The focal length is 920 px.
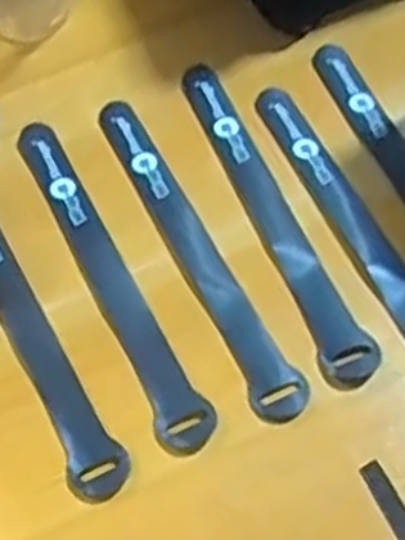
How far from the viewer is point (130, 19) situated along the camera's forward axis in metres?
0.577

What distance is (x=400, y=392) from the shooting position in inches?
16.91

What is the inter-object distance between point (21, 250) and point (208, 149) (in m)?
0.115

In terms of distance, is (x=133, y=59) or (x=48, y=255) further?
(x=133, y=59)

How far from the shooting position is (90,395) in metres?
0.431

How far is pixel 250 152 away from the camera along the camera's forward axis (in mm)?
510

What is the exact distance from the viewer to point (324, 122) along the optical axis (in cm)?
52.3

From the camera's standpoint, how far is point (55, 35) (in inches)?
22.68

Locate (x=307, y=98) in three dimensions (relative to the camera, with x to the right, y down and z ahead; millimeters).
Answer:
(57, -92, 532)

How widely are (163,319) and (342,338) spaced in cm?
8.6

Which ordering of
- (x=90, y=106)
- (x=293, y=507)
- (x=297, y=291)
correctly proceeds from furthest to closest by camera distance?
1. (x=90, y=106)
2. (x=297, y=291)
3. (x=293, y=507)

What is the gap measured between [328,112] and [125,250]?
0.139 meters

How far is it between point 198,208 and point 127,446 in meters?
0.138

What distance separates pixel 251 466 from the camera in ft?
1.348

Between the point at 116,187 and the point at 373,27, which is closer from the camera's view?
the point at 116,187

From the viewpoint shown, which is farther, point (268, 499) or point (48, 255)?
point (48, 255)

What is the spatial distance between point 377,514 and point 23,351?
184mm

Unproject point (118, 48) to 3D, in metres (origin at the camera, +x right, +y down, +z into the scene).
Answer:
(-0.049, -0.127, 0.562)

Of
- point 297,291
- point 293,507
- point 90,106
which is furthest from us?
point 90,106

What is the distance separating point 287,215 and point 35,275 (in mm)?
133

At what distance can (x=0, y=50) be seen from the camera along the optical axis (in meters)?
0.575

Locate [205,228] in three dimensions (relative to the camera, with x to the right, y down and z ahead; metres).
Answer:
(0.001, -0.020, 0.484)

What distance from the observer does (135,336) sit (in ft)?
1.468
